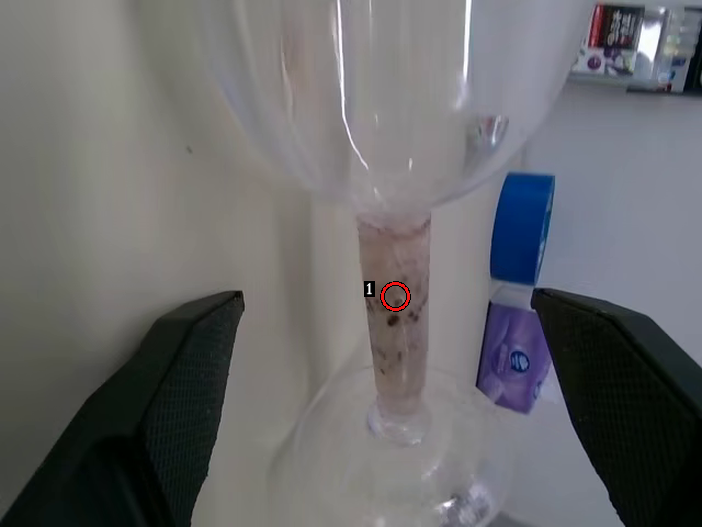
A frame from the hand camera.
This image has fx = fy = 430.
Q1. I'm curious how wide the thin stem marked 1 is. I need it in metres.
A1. 0.014 meters

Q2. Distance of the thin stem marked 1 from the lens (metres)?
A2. 0.097 meters

